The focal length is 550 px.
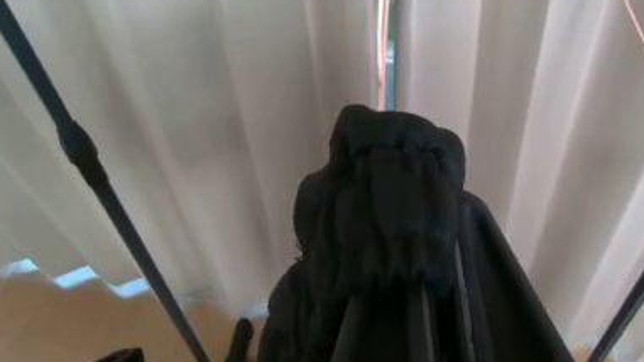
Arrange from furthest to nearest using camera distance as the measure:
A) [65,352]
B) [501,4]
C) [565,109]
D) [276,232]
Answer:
1. [65,352]
2. [276,232]
3. [565,109]
4. [501,4]

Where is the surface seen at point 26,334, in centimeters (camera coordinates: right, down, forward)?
(-77.4, 40.7, 152.2)

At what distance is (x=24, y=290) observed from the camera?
1.623 metres

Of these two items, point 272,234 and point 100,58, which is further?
point 272,234

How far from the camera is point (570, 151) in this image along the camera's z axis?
0.855 metres

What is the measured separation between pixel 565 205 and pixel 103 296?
123.9 cm

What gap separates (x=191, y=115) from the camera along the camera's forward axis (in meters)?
0.945

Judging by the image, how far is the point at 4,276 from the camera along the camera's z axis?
5.456 feet

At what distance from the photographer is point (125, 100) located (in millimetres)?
981

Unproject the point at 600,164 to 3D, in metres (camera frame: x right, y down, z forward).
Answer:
(0.441, -0.027, 0.829)

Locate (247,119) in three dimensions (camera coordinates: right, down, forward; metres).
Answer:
(-0.109, -0.092, 0.870)

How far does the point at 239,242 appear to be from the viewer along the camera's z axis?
47.39 inches

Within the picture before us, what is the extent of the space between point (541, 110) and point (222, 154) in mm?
549

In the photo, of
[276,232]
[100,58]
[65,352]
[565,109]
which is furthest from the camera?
[65,352]

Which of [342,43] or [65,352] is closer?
[342,43]

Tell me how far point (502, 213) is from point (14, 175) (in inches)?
38.78

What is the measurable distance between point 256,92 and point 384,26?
0.240 m

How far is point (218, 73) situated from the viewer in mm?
881

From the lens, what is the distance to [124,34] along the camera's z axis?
0.832m

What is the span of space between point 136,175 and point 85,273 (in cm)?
56.7

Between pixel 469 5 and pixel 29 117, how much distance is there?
30.12 inches

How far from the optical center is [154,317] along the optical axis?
59.29 inches
